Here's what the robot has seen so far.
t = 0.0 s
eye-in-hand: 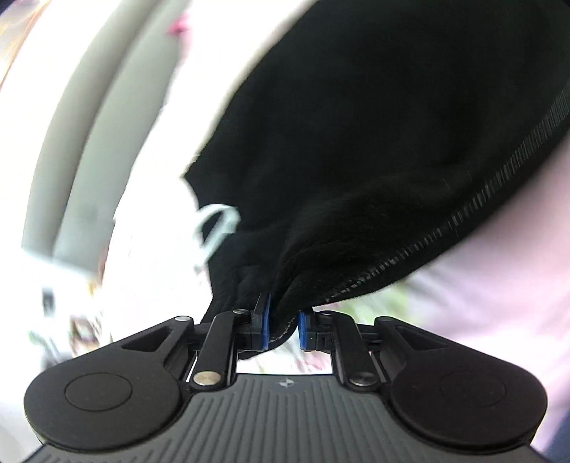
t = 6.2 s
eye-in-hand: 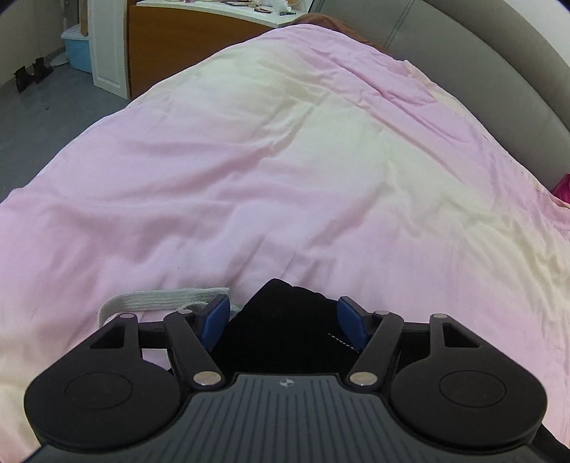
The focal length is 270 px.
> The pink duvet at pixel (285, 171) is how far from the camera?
0.254 meters
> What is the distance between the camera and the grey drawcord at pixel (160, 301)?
0.158 meters
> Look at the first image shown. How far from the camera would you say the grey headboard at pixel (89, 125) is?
0.843 meters
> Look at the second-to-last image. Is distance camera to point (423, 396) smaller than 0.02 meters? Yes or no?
no
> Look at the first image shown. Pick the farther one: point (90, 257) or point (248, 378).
point (90, 257)
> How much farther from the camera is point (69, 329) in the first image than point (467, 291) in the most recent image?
0.914 meters
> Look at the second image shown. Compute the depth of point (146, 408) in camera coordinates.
0.045 meters
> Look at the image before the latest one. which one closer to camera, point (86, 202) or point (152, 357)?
point (152, 357)
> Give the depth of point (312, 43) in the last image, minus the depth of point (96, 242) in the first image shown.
-0.616 meters
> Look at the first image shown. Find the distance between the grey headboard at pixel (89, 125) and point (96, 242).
0.547 meters
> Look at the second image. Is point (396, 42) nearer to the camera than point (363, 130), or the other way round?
point (363, 130)
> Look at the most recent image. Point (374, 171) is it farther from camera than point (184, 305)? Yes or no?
yes
